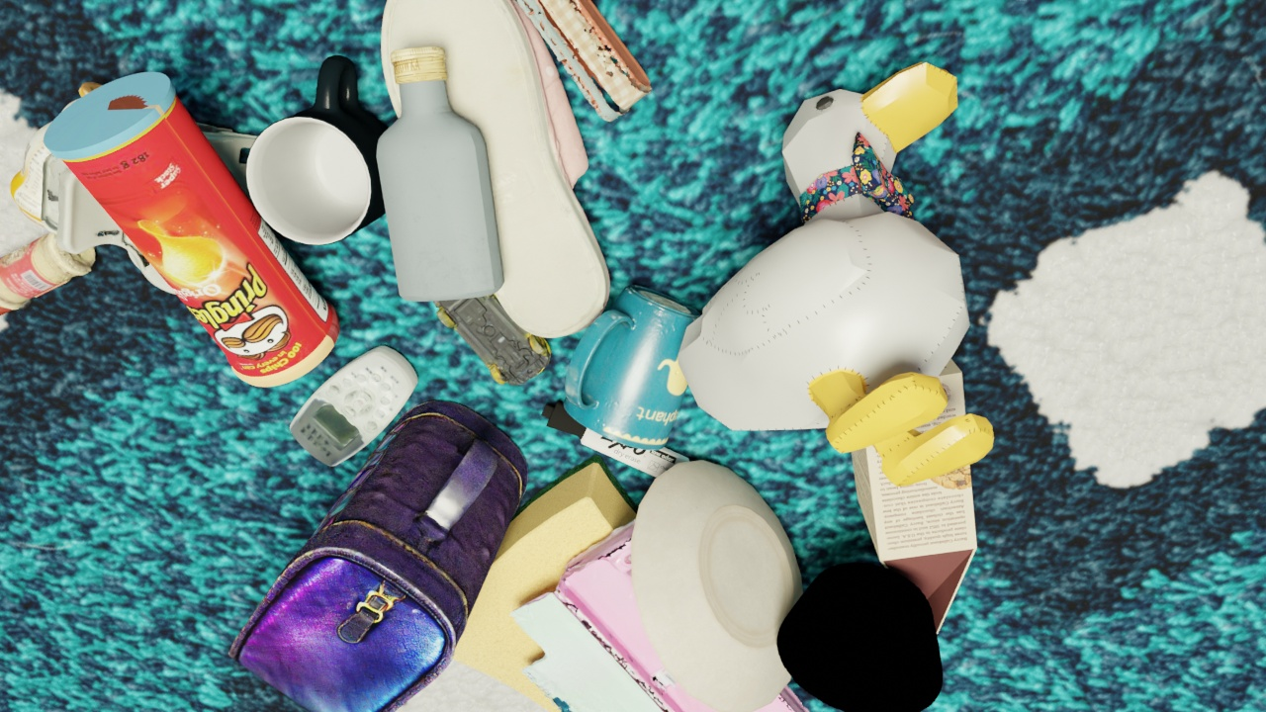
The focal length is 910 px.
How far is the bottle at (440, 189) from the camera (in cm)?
60.4
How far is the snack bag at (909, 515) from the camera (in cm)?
69.0
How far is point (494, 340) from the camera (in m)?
0.689
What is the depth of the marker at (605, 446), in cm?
73.3
